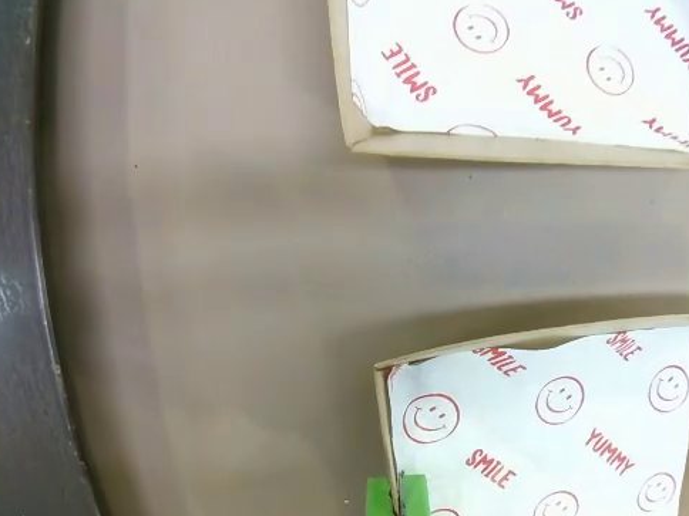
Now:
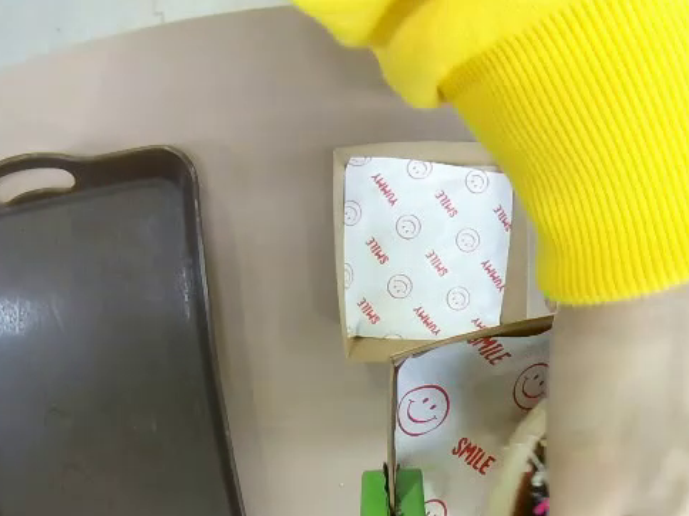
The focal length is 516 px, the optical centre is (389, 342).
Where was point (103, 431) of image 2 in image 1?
out of view
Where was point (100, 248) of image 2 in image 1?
out of view
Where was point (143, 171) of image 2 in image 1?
out of view
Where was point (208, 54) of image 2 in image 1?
out of view
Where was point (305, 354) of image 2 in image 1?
[257, 172]
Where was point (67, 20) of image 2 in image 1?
out of view
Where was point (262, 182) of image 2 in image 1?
out of view
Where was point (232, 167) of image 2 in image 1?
out of view
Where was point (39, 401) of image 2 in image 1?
out of view
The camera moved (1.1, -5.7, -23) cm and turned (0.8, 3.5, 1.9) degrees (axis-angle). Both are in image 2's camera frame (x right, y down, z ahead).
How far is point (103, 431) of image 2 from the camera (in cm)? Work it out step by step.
In image 1: out of view, so can't triangulate
Depth ≈ 36.6 cm
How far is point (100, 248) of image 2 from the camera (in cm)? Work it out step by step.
In image 1: out of view, so can't triangulate
Depth ≈ 33.7 cm
